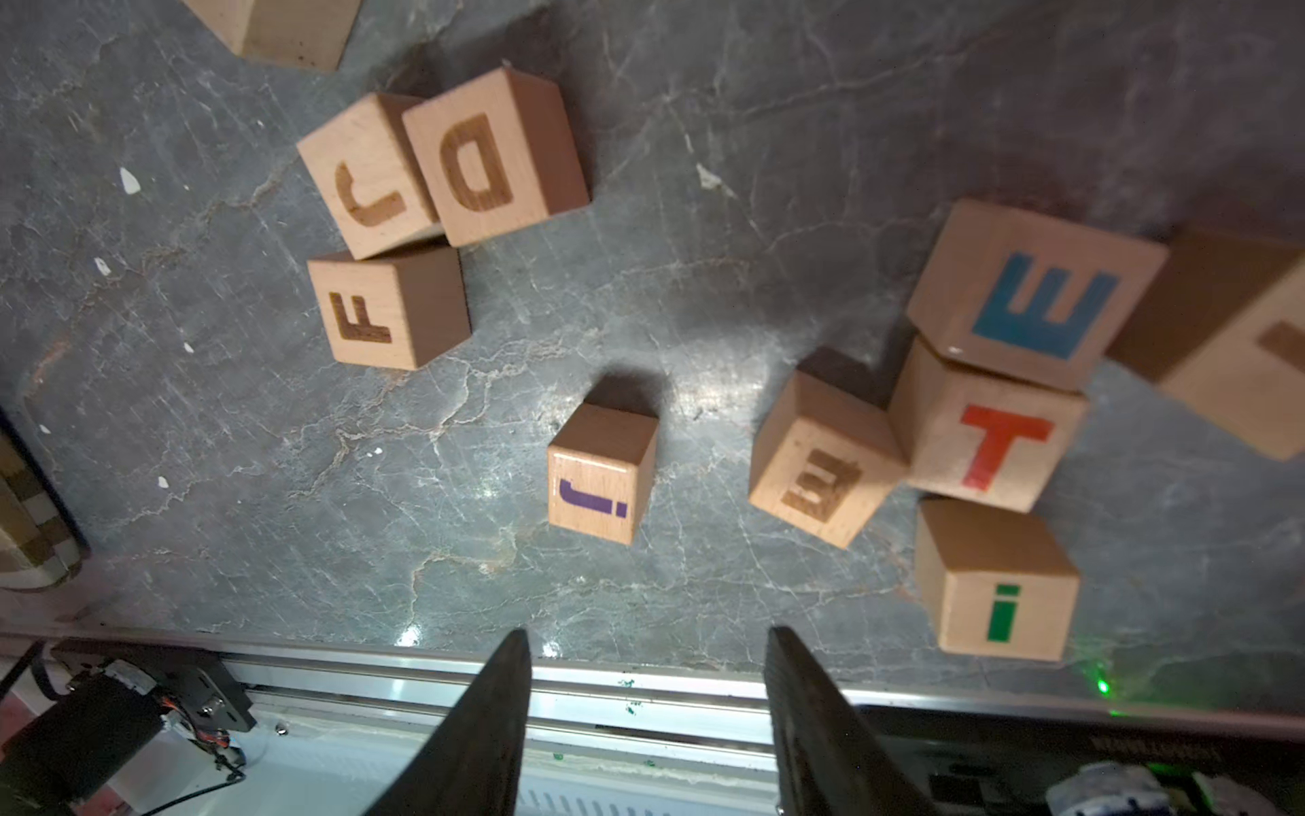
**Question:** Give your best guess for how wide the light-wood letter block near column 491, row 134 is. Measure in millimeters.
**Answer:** 39 mm

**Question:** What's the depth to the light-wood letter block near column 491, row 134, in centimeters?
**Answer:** 10.5 cm

